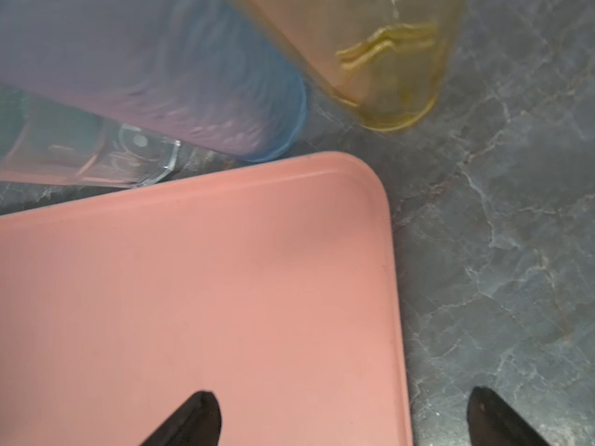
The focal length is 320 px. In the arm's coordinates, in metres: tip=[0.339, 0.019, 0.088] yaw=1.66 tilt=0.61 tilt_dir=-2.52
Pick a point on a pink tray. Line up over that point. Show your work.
Pink tray: pixel (218, 282)
Going straight down, the gripper lands at: (389, 329)
Offset right in the picture ≈ -0.111 m
Offset up in the picture ≈ 0.022 m
Picture right, in the arm's axes = (cos(yaw), sin(yaw)) = (cos(1.66), sin(1.66)) = (-0.089, 0.996)
Picture up, in the arm's axes = (-sin(yaw), cos(yaw)) = (-0.996, -0.089)
Move = offset right × picture right + offset up × picture up = -0.111 × (-0.089, 0.996) + 0.022 × (-0.996, -0.089) = (-0.012, -0.113) m
New position = tip + move = (0.339, 0.019) + (-0.012, -0.113) = (0.327, -0.094) m
Length of the move = √((-0.012)² + (-0.113)²) = 0.114 m
Lined up before moving (within 0.02 m)? 0.114 ≥ 0.02, so no
